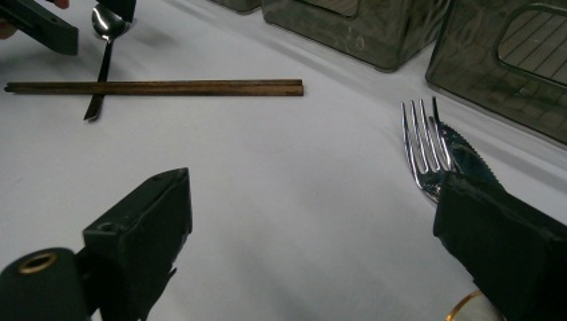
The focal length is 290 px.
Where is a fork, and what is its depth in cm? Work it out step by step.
Pixel: (432, 162)
Edge pixels: (407, 156), (446, 145)
Size in pixels = √((446 - 407)² + (156 - 145)²) = 41 px
Physical size ≈ 2.3 cm
Depth = focal length × physical size / size in pixels = 290 × 2.3 / 41 = 16.3 cm
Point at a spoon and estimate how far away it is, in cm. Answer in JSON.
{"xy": [108, 24], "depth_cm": 29.5}
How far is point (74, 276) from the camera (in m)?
0.05
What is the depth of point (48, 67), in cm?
27.3
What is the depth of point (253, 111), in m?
0.20
